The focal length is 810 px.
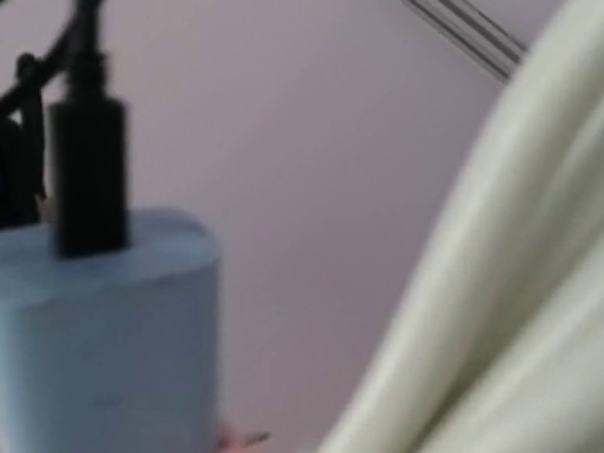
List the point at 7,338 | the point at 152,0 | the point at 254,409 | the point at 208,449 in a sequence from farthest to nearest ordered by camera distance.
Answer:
the point at 152,0, the point at 254,409, the point at 208,449, the point at 7,338

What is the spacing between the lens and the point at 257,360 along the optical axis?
2.297 feet

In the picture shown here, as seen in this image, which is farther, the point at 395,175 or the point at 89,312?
the point at 395,175

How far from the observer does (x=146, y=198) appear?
27.76 inches

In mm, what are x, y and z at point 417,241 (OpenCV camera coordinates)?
(110, 14, 768)

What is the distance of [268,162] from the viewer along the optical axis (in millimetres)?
744

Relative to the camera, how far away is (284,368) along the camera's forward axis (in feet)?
2.312

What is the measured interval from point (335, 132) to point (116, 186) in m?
0.651

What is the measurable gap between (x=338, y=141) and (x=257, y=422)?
273mm

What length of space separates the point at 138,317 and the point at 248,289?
588 mm

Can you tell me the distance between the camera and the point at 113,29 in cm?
73.1

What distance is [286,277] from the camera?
72.4 centimetres

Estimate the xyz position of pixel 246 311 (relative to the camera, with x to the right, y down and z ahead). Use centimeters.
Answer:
(-4.9, 7.5, 70.7)

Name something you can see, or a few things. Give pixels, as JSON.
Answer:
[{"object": "blurred white cable coil", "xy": [555, 331]}]

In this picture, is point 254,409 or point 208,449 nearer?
point 208,449

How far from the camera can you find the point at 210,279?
0.131m

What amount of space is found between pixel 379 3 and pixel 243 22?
14.7 cm

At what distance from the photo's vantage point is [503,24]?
2.642 ft
